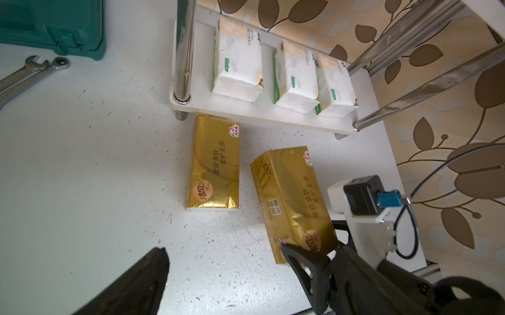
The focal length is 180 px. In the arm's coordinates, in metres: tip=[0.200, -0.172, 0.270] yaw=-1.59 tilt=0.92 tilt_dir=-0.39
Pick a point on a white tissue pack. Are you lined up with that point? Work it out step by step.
White tissue pack: at (237, 82)
Going straight down, the gripper lands at: (190, 237)
Gap right in the image ≈ 0.039 m
Gap up in the image ≈ 0.242 m
Image right, in the arm's axes = (cos(yaw), sin(yaw)) = (cos(-1.59), sin(-1.59)) = (-0.019, -1.000)
Image up, in the arm's axes = (-sin(yaw), cos(yaw)) = (1.000, -0.019)
Move = gap right * image right + gap up * image up = 0.039 * (-0.019, -1.000) + 0.242 * (1.000, -0.019) = (0.241, -0.044) m
Goal = tip + move = (0.200, -0.172) + (0.241, -0.044) = (0.441, -0.216) m
Distance to move = sqrt(0.241^2 + (-0.044)^2) = 0.245 m
Lined up (within 0.02 m)? 0.245 >= 0.02, so no
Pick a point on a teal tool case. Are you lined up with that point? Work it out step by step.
Teal tool case: at (60, 25)
Going straight down, the gripper lands at: (190, 237)
Gap right in the image ≈ -0.235 m
Gap up in the image ≈ 0.295 m
Image right, in the arm's axes = (cos(yaw), sin(yaw)) = (cos(-1.59), sin(-1.59)) = (-0.019, -1.000)
Image up, in the arm's axes = (-sin(yaw), cos(yaw)) = (1.000, -0.019)
Move = gap right * image right + gap up * image up = -0.235 * (-0.019, -1.000) + 0.295 * (1.000, -0.019) = (0.299, 0.229) m
Goal = tip + move = (0.200, -0.172) + (0.299, 0.229) = (0.499, 0.057) m
Distance to move = sqrt(0.299^2 + 0.229^2) = 0.377 m
Lined up (within 0.02 m)? 0.377 >= 0.02, so no
